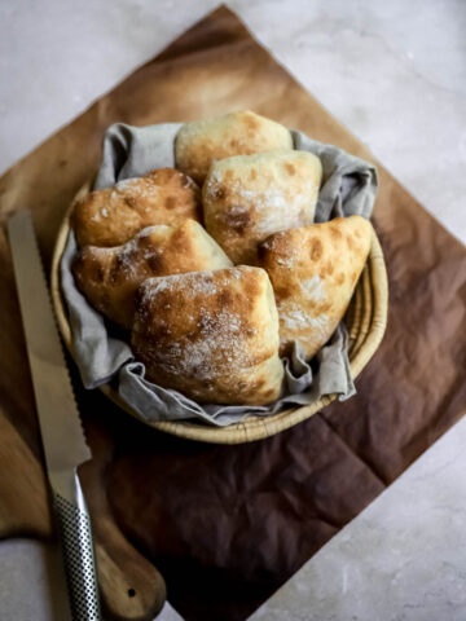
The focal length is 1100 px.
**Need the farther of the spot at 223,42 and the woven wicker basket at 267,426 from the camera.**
The spot at 223,42.

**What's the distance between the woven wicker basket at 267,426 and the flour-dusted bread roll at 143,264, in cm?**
15.0cm.

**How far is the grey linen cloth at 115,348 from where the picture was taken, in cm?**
82.2cm.

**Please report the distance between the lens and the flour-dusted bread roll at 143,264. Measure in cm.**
80.8cm.

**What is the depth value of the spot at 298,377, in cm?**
82.8cm.

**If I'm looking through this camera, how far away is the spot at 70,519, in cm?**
81.9cm.

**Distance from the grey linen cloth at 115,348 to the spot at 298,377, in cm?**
13.9cm.

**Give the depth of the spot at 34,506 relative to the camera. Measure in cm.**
84.8cm.

